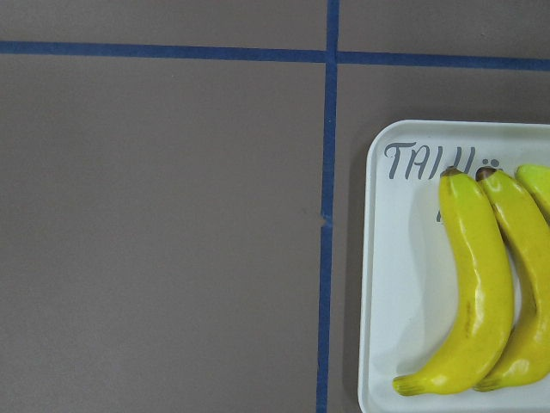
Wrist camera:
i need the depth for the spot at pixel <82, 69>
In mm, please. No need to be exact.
Looks like 323 millimetres.
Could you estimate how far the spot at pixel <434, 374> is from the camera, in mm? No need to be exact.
It's 332 millimetres away.
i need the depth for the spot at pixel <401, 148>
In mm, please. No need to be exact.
Depth: 338 millimetres.
